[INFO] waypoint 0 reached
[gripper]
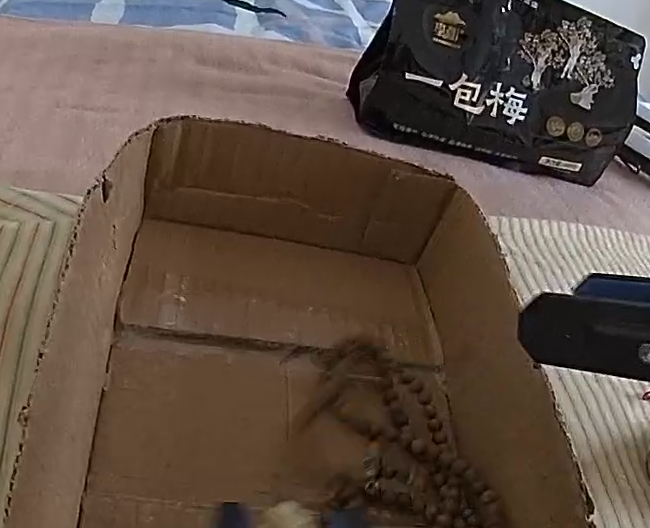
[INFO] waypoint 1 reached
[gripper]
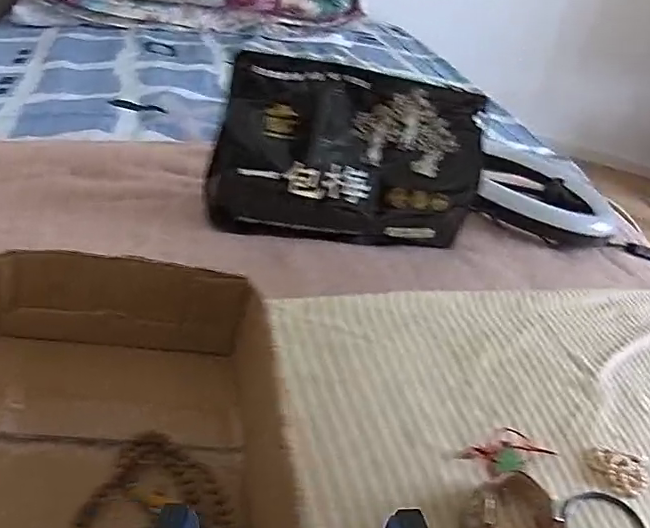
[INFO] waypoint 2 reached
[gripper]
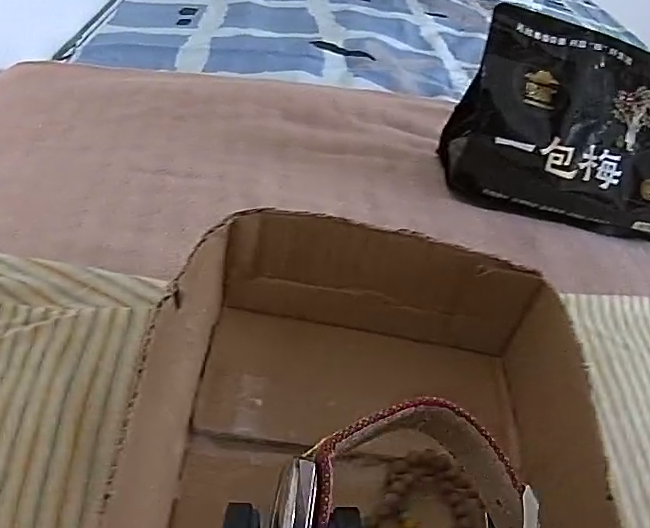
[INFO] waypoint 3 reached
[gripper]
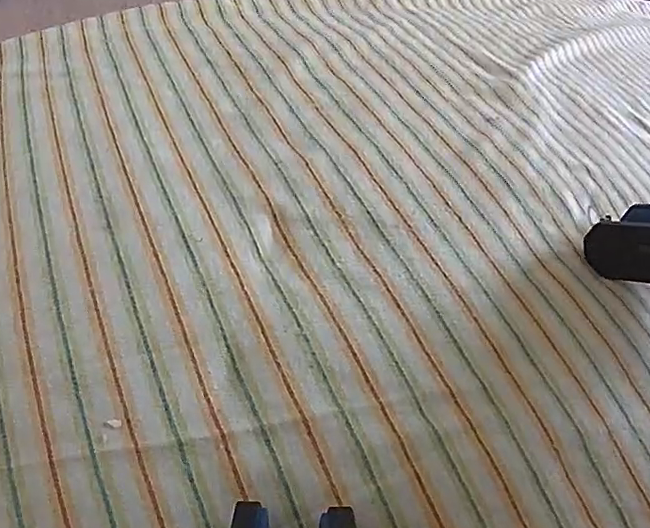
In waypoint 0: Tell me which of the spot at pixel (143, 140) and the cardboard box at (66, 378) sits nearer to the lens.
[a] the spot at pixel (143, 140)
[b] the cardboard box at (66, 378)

[b]

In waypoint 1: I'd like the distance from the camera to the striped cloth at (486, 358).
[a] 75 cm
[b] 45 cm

[b]

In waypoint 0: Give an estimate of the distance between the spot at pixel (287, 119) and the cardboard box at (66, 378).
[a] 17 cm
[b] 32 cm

[b]

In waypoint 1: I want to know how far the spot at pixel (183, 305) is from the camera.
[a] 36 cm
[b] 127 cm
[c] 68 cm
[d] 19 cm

[a]

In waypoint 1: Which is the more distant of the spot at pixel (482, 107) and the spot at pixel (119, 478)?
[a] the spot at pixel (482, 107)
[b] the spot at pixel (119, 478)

[a]

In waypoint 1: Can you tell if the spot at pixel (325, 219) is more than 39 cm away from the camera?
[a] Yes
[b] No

[a]

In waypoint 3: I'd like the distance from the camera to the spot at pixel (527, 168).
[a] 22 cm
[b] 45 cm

[a]

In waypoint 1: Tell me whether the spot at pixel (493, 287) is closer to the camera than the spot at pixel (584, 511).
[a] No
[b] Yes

[a]

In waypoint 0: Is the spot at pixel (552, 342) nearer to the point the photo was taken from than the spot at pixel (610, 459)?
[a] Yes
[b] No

[a]

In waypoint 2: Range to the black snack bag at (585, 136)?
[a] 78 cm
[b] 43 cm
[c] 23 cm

[b]

